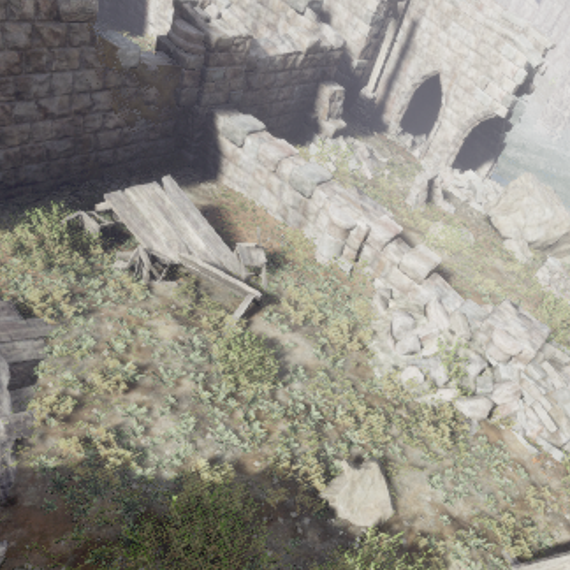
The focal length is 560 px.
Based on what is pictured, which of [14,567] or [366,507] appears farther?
[366,507]

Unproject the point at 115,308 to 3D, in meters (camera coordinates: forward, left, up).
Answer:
(11.00, 2.97, -0.49)

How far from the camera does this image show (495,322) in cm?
1155

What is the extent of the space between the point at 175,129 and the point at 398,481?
1043cm

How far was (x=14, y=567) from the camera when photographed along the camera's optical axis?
7.09 metres

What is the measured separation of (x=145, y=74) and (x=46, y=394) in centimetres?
768

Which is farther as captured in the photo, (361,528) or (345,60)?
(345,60)

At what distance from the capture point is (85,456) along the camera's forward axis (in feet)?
27.7

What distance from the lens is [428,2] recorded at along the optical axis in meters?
20.6

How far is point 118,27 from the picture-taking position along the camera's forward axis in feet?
74.9

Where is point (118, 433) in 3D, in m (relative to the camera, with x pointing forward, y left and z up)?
(8.84, 2.40, -2.26)

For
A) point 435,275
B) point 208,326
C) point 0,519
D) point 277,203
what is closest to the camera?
point 0,519

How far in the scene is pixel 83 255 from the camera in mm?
12006

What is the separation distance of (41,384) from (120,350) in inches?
50.8

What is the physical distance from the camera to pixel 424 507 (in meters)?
8.75

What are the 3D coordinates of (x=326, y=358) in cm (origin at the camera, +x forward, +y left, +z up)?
(1113, -88, -148)

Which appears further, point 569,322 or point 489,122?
point 489,122

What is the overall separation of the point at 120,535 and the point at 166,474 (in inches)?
42.2

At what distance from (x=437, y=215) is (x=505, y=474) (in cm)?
966

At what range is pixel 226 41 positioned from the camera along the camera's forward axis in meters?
14.1

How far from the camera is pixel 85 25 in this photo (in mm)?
11842

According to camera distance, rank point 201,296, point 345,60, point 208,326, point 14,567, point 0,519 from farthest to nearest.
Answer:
point 345,60 → point 201,296 → point 208,326 → point 0,519 → point 14,567

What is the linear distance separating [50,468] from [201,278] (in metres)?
5.04
